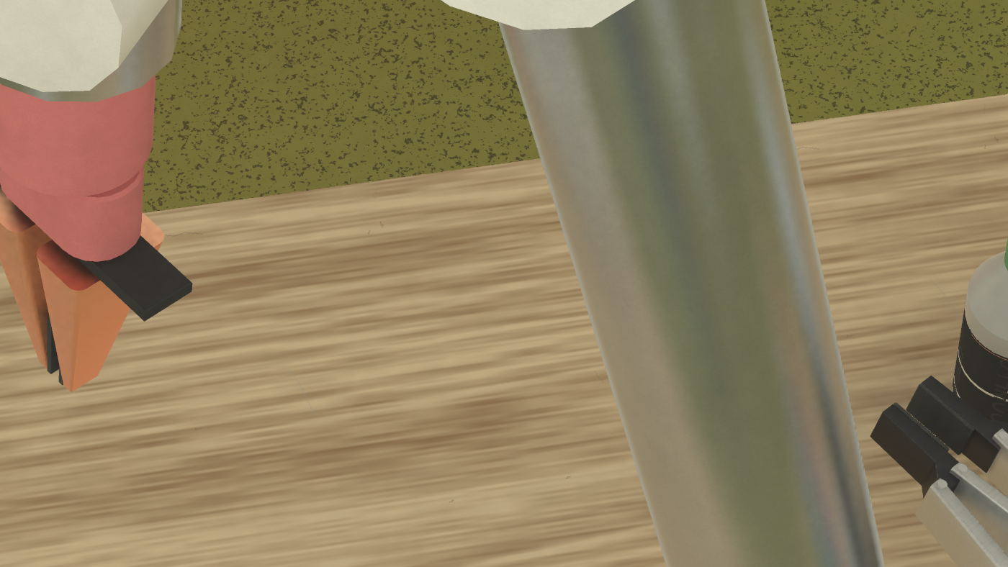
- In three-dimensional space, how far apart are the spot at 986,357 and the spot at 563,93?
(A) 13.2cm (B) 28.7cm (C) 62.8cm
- (C) 62.8cm
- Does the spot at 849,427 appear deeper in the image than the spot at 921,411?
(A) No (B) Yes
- (A) No
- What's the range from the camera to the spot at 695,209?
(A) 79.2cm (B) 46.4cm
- (A) 79.2cm
